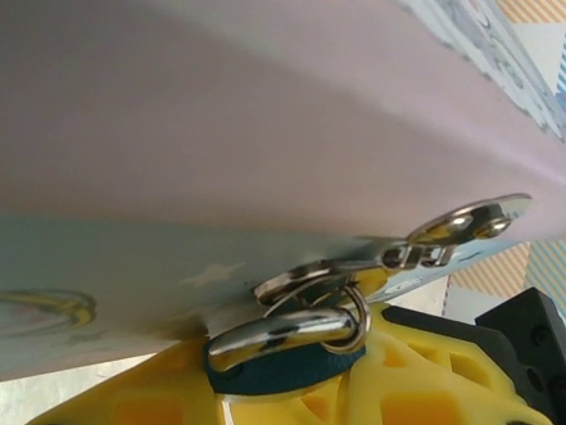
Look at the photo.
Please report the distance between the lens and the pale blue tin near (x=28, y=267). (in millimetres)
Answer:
51
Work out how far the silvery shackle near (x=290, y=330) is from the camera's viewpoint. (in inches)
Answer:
2.7
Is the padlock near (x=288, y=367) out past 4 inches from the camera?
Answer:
nope
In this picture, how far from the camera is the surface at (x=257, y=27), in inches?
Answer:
1.4
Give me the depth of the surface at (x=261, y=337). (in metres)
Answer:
0.069
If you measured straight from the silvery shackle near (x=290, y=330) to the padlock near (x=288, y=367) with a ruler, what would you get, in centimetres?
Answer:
0.7
